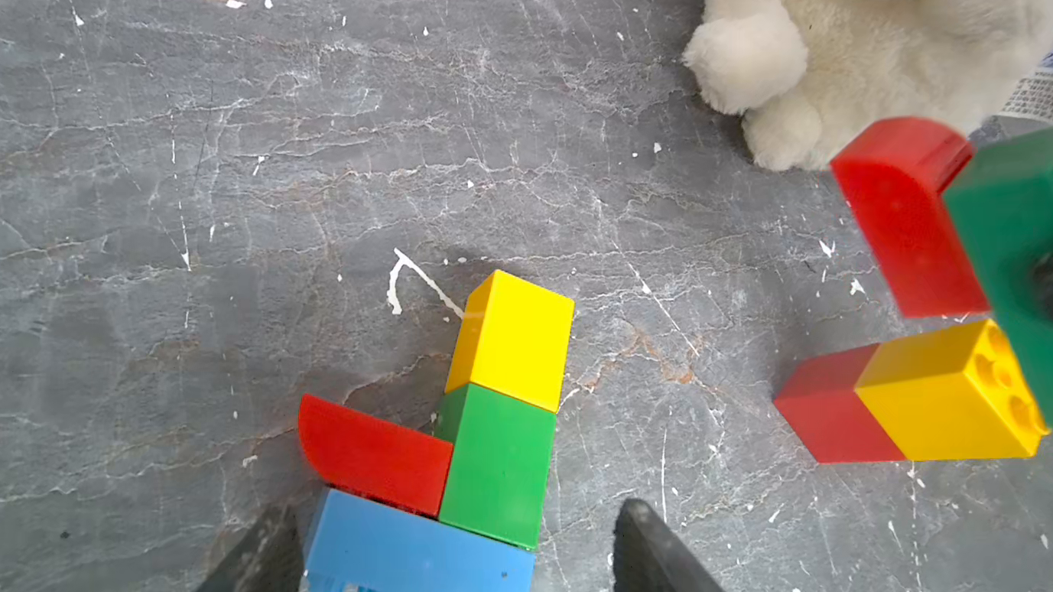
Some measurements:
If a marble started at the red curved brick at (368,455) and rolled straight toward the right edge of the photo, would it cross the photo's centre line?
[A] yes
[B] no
[A]
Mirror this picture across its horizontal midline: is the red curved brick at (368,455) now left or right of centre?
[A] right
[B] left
[B]
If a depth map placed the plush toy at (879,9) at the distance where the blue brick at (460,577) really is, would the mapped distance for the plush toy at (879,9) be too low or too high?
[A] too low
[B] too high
[A]
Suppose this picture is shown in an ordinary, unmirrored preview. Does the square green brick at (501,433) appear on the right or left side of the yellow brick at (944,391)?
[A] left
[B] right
[A]
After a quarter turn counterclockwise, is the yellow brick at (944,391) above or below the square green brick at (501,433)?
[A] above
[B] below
[A]
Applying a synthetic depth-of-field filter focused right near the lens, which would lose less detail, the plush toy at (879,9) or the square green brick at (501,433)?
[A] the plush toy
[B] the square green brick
[B]
